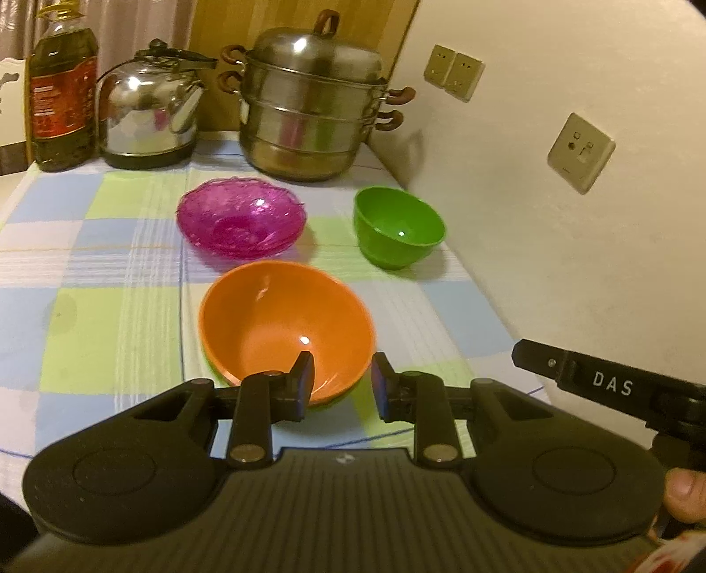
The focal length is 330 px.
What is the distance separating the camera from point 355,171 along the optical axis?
0.734m

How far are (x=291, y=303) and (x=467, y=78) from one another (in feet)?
1.778

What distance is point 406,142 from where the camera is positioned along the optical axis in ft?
2.401

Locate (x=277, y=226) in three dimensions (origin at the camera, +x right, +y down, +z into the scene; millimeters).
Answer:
(-99, -77, 476)

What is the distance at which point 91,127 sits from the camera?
1.548 ft

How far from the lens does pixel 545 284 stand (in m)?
0.434

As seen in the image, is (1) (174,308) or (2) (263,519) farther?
(1) (174,308)

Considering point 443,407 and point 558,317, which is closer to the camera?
point 443,407

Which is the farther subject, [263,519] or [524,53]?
[524,53]

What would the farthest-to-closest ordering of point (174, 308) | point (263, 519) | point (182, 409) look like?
point (174, 308) → point (182, 409) → point (263, 519)

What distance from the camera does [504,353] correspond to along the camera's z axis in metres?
0.455

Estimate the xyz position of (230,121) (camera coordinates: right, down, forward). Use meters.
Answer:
(-0.280, -0.389, 0.713)

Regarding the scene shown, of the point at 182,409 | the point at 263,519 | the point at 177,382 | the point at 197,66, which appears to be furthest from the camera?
the point at 197,66

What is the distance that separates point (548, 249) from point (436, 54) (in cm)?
49.3

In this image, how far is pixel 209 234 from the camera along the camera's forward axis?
0.445 metres

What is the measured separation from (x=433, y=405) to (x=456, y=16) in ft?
2.527

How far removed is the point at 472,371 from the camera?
41.5cm

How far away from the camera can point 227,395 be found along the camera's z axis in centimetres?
9.5

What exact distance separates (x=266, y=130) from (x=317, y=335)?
0.409m

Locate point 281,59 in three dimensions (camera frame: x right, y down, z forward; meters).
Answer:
(-0.108, -0.373, 0.464)

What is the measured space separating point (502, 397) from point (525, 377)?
428mm

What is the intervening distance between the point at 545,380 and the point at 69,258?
736mm

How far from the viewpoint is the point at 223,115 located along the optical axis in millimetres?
693
